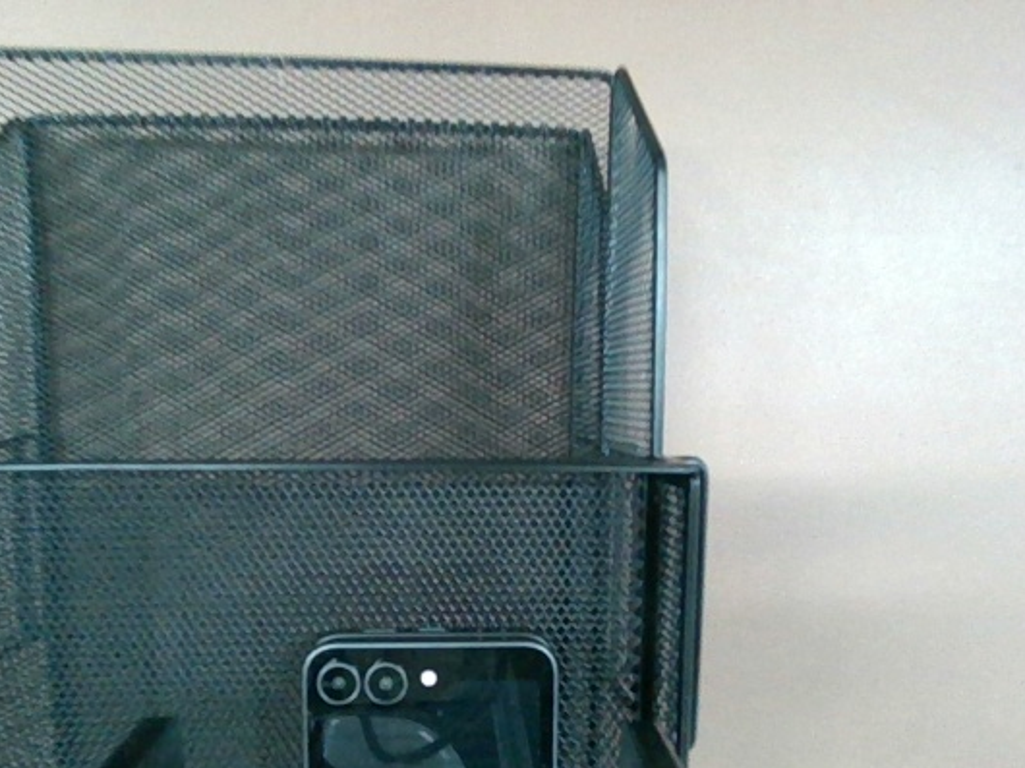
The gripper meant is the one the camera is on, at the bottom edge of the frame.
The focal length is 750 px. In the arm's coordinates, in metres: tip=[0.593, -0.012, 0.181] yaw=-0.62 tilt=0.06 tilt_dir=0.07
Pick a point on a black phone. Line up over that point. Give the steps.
Black phone: at (428, 724)
Spot straight below the gripper: (409, 667)
Gap right in the picture ~ 0.005 m
Gap up in the picture ~ -0.016 m
Picture right, in the arm's axes = (cos(yaw), sin(yaw)) = (cos(-0.62), sin(-0.62)) = (0.814, -0.581)
Picture up, in the arm's axes = (-sin(yaw), cos(yaw)) = (0.581, 0.814)
Move = gap right * picture right + gap up * picture up = 0.005 * (0.814, -0.581) + (-0.016) * (0.581, 0.814) = (-0.005, -0.016) m
New position = tip + move = (0.593, -0.012) + (-0.005, -0.016) = (0.588, -0.028) m
Distance to move = sqrt((-0.005)**2 + (-0.016)**2) = 0.017 m
Lined up to begin with (within 0.02 m)? 0.017 < 0.02, so yes
